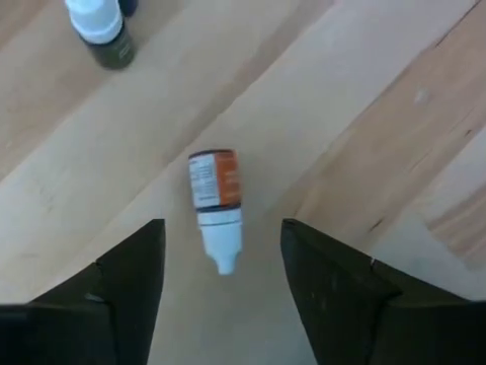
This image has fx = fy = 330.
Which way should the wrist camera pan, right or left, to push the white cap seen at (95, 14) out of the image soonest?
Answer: right
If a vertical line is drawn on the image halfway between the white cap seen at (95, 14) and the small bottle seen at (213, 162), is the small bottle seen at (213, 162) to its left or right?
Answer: right
